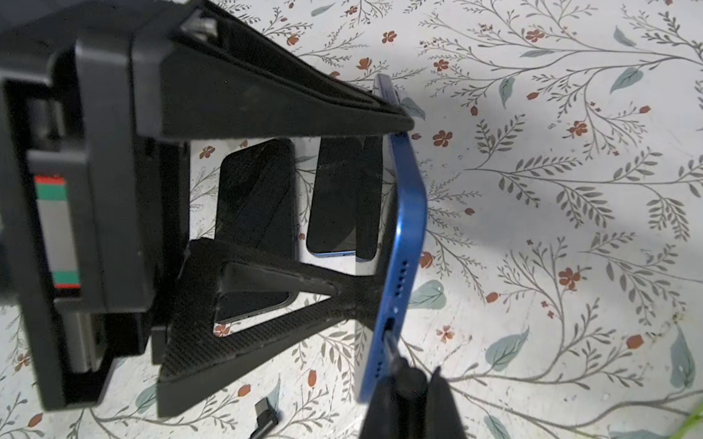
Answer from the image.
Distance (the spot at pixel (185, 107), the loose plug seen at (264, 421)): 23.2 cm
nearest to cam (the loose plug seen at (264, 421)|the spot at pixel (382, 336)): the spot at pixel (382, 336)
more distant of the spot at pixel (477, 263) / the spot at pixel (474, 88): the spot at pixel (474, 88)
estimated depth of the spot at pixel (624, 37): 29.6 cm
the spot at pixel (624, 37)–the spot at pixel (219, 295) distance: 35.6 cm
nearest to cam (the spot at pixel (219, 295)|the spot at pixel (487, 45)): the spot at pixel (219, 295)
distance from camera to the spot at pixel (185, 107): 9.3 cm
